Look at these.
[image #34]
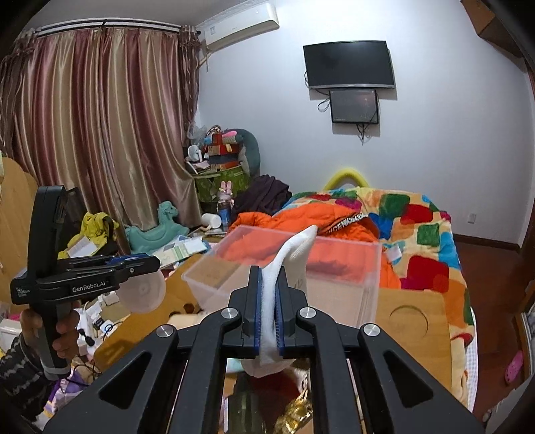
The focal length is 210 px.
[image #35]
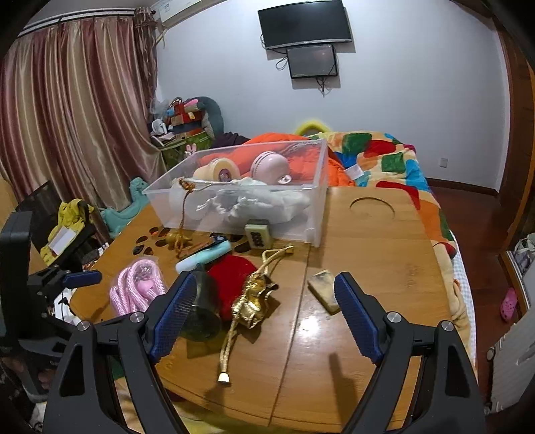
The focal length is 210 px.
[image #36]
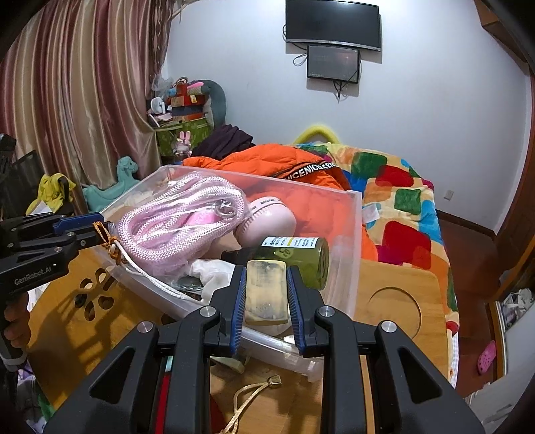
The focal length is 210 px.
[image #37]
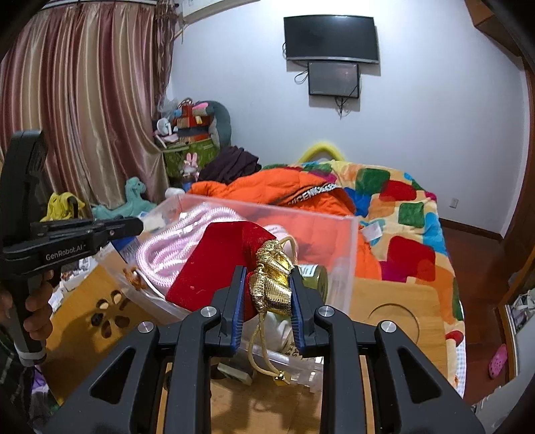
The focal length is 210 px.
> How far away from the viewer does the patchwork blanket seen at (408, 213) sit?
The range from the camera to the patchwork blanket seen at (408, 213) is 21.8 inches.
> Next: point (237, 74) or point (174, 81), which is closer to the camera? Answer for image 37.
Of point (237, 74) and point (174, 81), nearest the camera position is point (237, 74).
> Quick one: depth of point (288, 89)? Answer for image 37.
The depth of point (288, 89) is 57.3 inches.
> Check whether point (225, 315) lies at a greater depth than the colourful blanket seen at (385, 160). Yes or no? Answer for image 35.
no
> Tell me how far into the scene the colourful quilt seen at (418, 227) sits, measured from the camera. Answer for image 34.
The camera is separated from the colourful quilt seen at (418, 227) by 24.6 inches.
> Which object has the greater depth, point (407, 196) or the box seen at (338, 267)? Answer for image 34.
Seen from the camera, of point (407, 196) and the box seen at (338, 267) the further one is point (407, 196).
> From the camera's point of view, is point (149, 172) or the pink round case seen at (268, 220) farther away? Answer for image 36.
Comparing how far the pink round case seen at (268, 220) and point (149, 172) are from the camera, the farther is point (149, 172).
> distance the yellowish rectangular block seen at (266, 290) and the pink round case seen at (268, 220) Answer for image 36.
Between the yellowish rectangular block seen at (266, 290) and the pink round case seen at (268, 220), the distance is 3.4 inches.
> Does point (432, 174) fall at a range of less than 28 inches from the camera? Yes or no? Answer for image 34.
no
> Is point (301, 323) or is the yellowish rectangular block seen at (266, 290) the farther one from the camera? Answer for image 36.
Seen from the camera, of point (301, 323) and the yellowish rectangular block seen at (266, 290) the further one is the yellowish rectangular block seen at (266, 290).
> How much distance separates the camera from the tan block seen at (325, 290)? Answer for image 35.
The camera sees the tan block seen at (325, 290) at a depth of 6.9 inches.
